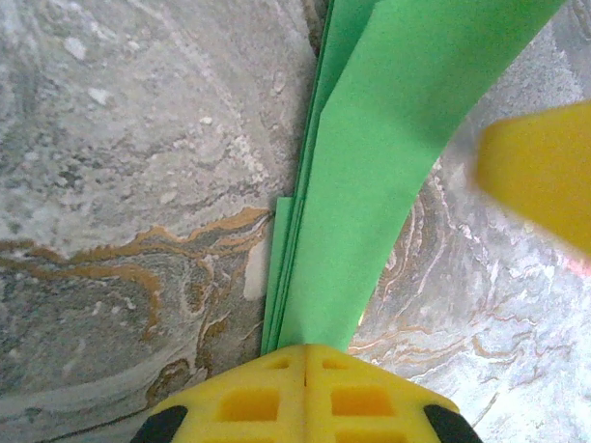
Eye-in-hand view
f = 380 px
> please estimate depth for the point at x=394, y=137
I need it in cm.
9.6 cm.
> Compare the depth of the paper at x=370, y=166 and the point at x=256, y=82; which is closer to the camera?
The point at x=256, y=82.
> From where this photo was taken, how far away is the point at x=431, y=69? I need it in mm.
98 mm.
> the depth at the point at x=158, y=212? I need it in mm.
67 mm.
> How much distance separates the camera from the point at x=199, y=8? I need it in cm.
6.4 cm.
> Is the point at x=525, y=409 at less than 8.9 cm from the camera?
No.
